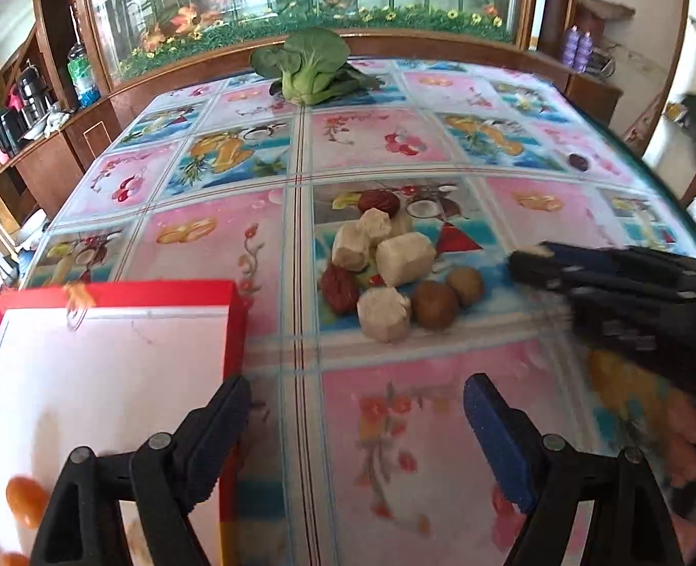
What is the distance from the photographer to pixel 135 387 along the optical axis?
0.431 ft

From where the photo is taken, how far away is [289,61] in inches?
11.36

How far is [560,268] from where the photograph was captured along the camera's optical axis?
0.430 feet

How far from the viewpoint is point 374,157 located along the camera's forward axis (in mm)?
251

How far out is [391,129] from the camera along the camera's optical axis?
0.28 m

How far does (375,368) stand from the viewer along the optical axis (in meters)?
0.14

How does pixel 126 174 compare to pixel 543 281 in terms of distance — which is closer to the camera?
pixel 543 281

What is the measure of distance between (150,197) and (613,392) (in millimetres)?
380

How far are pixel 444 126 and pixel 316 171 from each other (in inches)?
6.20

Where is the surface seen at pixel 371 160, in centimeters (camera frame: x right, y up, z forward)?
(1.9, 10.3, 24.9)

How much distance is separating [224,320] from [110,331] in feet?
0.27

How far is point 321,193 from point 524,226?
0.15m

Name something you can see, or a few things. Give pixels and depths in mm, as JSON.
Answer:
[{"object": "red-rimmed white tray", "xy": [104, 347], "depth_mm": 144}, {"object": "green leafy vegetable", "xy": [308, 69], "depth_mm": 295}]

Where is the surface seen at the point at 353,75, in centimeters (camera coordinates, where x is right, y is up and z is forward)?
(0.5, 24.4, 31.0)

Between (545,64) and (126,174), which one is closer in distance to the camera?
(126,174)

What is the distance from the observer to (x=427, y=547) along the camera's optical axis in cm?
9.1

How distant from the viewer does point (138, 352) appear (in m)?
0.14

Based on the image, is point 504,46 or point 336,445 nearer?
point 336,445
